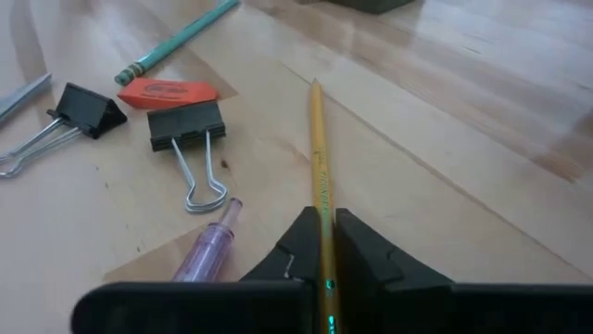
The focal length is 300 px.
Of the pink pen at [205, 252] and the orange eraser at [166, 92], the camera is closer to the pink pen.
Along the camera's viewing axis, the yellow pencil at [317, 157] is 14.3 cm out.
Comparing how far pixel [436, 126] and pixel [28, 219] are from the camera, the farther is pixel [436, 126].
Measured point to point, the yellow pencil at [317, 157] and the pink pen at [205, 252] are 6.6 cm apart.
